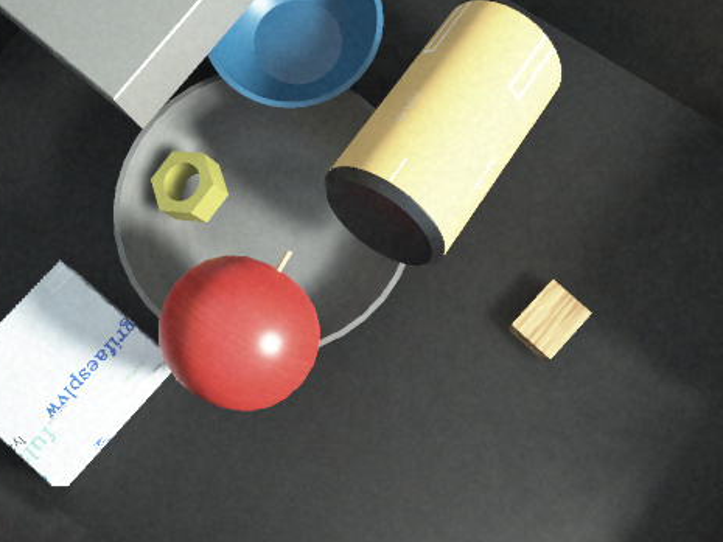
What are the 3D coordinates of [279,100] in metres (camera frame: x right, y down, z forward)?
(-0.041, -0.086, 0.455)

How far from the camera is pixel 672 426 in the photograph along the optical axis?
46.4 centimetres

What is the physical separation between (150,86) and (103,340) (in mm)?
130

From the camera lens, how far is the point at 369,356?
477mm

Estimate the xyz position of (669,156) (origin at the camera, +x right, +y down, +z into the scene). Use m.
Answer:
(0.172, -0.064, 0.500)

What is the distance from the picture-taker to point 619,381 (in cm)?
47.1

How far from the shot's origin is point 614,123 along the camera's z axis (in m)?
0.505

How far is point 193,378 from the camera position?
1.258ft

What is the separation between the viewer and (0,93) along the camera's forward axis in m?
0.516

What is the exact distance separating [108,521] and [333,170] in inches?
8.52

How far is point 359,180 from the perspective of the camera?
394 millimetres

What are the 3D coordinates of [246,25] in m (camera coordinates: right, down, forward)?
(-0.060, -0.128, 0.477)

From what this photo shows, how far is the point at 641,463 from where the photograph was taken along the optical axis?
0.460m

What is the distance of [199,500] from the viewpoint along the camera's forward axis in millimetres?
461
